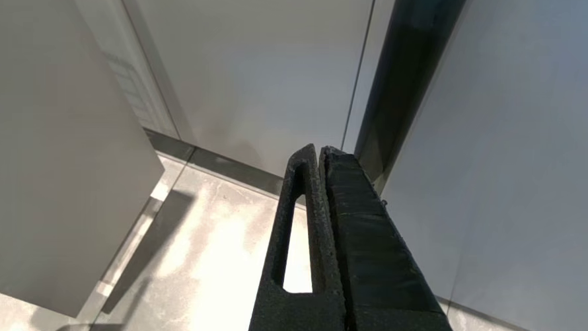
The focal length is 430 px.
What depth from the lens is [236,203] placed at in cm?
86.3

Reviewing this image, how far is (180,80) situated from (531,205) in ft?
1.598

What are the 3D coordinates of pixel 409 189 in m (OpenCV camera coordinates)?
(0.130, 0.027, 0.488)

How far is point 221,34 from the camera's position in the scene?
0.509 meters

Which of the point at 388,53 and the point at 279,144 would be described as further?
the point at 279,144

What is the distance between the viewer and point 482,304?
69.6 centimetres

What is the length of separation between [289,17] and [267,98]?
15.3cm

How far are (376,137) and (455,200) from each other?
147 mm

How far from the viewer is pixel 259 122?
64.6 centimetres

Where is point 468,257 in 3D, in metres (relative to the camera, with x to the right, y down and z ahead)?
(0.235, 0.126, 0.576)

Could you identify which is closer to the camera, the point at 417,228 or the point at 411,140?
the point at 411,140

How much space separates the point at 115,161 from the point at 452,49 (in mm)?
514

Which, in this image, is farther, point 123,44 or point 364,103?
point 123,44

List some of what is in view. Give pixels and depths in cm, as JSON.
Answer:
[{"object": "tiled floor", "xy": [207, 267], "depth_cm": 80.8}]

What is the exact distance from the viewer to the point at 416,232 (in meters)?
0.571

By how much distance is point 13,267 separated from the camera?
1.676ft

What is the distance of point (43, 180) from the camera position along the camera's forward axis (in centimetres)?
50.6

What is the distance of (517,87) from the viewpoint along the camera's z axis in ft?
1.045
